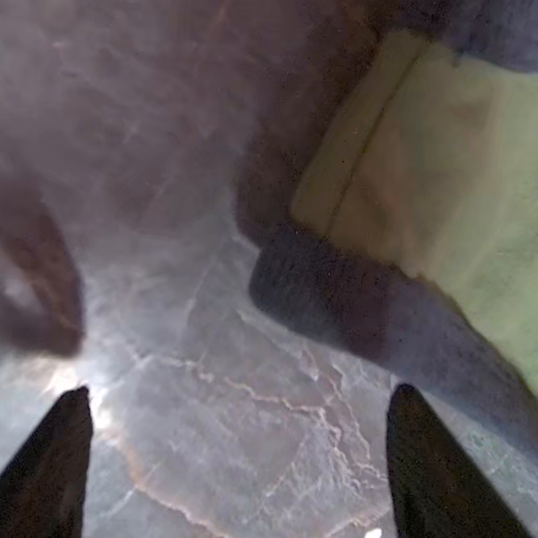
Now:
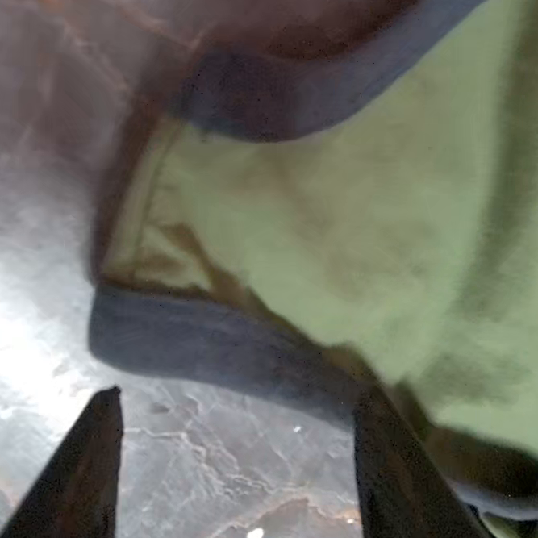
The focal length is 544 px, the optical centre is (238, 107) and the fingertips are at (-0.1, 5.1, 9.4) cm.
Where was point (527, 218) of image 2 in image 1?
out of view
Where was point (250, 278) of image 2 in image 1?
[435, 237]
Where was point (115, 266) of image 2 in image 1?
[304, 201]
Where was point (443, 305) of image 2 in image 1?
out of view
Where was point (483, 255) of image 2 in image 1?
out of view
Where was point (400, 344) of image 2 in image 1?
out of view
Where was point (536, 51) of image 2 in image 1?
out of view
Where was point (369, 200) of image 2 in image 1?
out of view
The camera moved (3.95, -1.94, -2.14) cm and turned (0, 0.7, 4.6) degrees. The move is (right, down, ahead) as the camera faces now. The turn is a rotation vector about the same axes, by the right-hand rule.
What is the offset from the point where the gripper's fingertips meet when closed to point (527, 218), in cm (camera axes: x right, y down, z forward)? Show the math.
Same point in image 1: out of view, so can't triangulate
Estimated depth ≈ 15.0 cm
Right of the camera ≈ 8.0 cm
Down from the camera ≈ 2.9 cm
From the fingertips = (right, down, depth) - fingertips = (8.0, 2.9, 15.0) - (-0.1, 5.1, 9.4) = (8.1, -2.2, 5.6) cm
Between the fingers? no
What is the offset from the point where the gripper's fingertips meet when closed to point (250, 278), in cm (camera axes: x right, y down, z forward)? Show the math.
Same point in image 1: (435, 237)
Lens distortion: small
Corrected for the turn = (435, 237) rotated by (0, -0.7, -4.6) degrees = (437, 221)
Shift in x = 437 - 250 = 187 px
Pixels from centre = 437 - 238 = 199 px
Depth = (focal length · move right - pixels from centre · move ahead) / shift = (544 · 3.95 - 199 · (-2.14)) / 187 = (2148.8 - (-425.86)) / 187 = 2574.66 / 187 = 13.8 cm
Right of the camera ≈ 0.3 cm
Down from the camera ≈ 4.1 cm
From the fingertips = (right, down, depth) - fingertips = (0.3, 4.1, 13.8) - (-0.1, 5.1, 9.4) = (0.4, -1.0, 4.4) cm
Between the fingers? no
